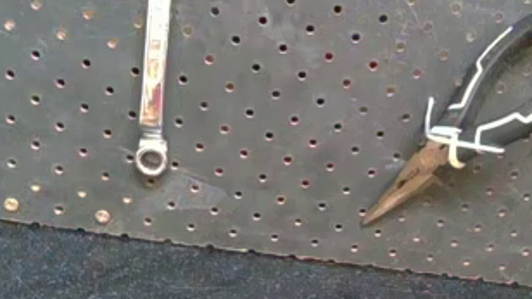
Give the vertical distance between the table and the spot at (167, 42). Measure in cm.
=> 12.0 centimeters
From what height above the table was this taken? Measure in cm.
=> 22.7 centimeters
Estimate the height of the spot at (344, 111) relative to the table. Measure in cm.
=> 9.8 centimeters
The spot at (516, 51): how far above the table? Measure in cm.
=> 15.0 centimeters
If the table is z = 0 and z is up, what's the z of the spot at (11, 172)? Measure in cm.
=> 3.1 centimeters
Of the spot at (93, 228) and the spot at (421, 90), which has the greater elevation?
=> The spot at (421, 90)
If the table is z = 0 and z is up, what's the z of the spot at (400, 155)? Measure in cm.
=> 7.8 centimeters
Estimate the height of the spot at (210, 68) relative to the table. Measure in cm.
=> 10.9 centimeters
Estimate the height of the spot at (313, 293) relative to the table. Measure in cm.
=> 0.0 centimeters
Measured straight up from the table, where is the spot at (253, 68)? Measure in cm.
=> 11.3 centimeters
